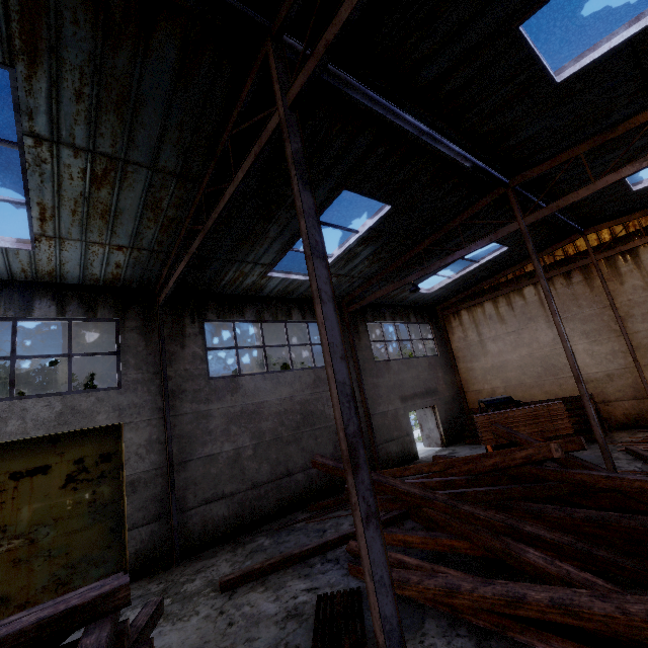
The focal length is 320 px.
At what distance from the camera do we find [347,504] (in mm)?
10844

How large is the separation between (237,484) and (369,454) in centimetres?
585

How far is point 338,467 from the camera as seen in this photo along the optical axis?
6.69 meters

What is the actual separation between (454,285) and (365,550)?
1633cm

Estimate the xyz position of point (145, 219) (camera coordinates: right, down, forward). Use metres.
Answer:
(-4.17, -2.44, 7.55)

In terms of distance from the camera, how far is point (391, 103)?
6.30 metres

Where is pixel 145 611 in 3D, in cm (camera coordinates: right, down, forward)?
(-265, 425, 480)

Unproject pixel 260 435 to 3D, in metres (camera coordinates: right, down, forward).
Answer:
(-2.17, 3.84, 11.12)

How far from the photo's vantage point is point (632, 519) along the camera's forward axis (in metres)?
4.63

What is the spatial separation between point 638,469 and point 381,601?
413 inches

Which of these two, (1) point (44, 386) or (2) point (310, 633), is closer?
(2) point (310, 633)

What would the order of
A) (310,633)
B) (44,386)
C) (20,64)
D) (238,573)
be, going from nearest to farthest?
(20,64)
(310,633)
(238,573)
(44,386)

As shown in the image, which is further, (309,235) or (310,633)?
(310,633)

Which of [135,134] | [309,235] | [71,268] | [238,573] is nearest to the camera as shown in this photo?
[309,235]

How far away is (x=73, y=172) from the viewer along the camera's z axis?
6.04m

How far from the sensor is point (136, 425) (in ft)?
29.7

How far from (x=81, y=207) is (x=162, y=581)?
8794 millimetres

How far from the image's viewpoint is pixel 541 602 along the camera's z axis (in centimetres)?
387

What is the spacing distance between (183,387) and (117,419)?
188 cm

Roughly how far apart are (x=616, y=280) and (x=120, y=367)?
19.2m

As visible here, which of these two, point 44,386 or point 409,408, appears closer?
point 409,408

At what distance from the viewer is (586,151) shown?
27.0ft

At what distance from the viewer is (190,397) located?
10133 millimetres
